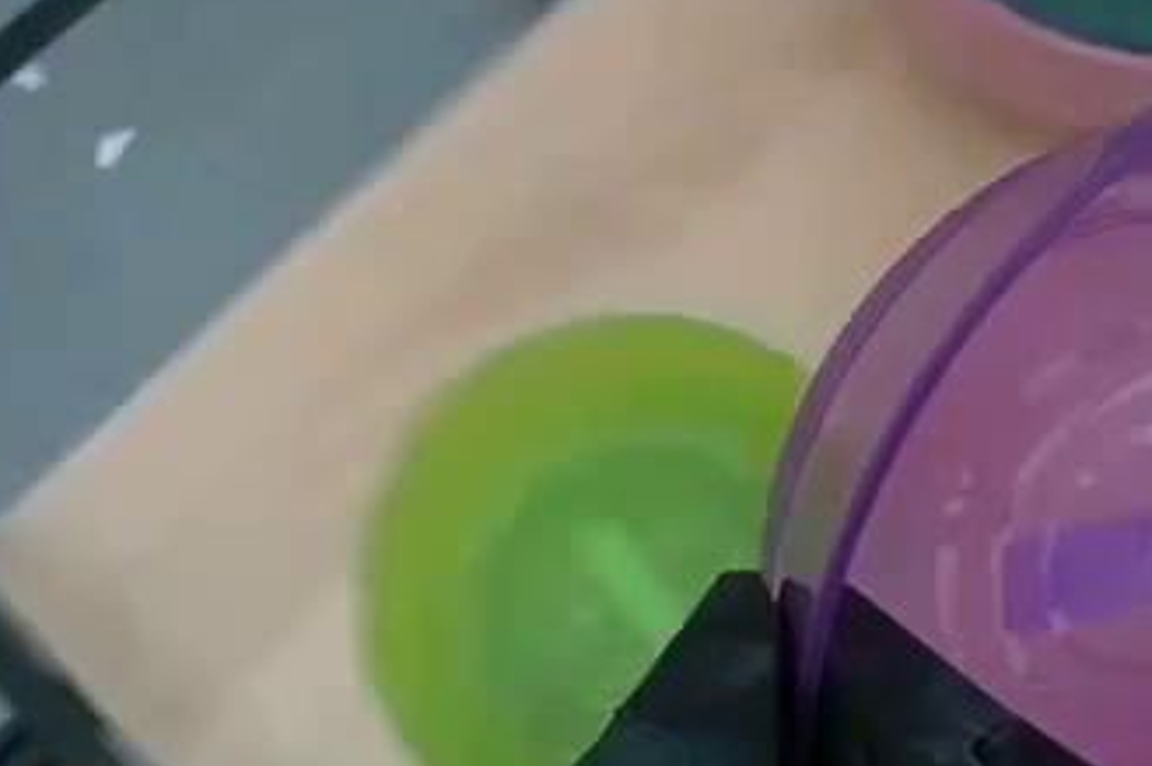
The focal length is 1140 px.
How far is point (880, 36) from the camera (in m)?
0.327
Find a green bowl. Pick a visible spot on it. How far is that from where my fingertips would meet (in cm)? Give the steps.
Where the fingertips would meet: at (797, 631), depth ≈ 11.0 cm
Green bowl: at (572, 547), depth ≈ 28.7 cm
Forward = object depth - fingertip depth = 28.7 - 11.0 = 17.7 cm
Right of the fingertips ≈ -4.0 cm
Down from the fingertips ≈ 1.0 cm
Total distance = √(forward² + right² + down²) = √(17.7² + (-4.0)² + 1.0²) = 18.2 cm
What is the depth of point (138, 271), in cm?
138.4
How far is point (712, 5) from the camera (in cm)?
33.2
